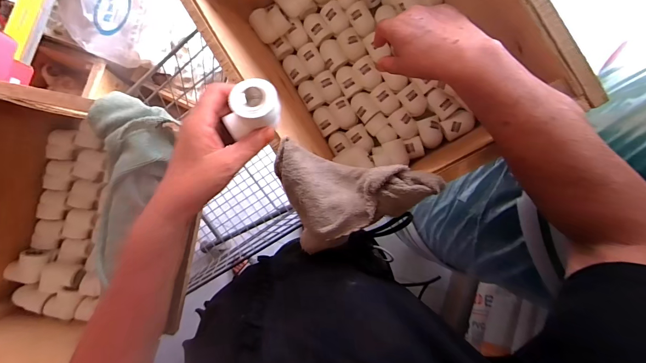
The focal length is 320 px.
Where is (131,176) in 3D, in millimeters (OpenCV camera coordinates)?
(-220, -6, 365)

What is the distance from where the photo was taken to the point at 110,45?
3.284ft

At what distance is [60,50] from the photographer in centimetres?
114.4

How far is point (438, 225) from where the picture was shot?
0.795 meters

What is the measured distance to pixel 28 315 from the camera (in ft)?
1.841

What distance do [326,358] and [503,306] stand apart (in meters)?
1.253

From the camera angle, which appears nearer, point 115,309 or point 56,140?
point 115,309

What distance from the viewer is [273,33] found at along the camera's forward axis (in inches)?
20.91

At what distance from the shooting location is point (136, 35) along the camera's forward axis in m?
1.016

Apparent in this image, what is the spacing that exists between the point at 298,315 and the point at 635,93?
445mm

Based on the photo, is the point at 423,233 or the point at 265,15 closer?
the point at 265,15

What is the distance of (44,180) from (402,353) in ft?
2.248

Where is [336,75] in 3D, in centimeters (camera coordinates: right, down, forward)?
(2.5, -18.8, 56.4)

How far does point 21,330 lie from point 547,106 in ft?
2.669

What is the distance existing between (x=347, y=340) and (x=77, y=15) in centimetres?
119.7

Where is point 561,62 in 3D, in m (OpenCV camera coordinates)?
(0.229, -0.114, 0.305)

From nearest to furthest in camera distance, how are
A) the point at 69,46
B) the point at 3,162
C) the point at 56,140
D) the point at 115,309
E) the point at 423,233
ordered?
the point at 115,309 → the point at 3,162 → the point at 56,140 → the point at 423,233 → the point at 69,46

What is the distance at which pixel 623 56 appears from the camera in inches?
16.43

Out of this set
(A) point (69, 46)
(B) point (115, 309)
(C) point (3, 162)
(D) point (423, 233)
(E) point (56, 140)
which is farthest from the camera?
(A) point (69, 46)

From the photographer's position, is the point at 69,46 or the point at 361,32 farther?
the point at 69,46

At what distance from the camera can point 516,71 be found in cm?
28.1

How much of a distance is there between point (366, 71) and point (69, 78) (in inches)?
49.04

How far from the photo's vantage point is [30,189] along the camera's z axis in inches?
22.35
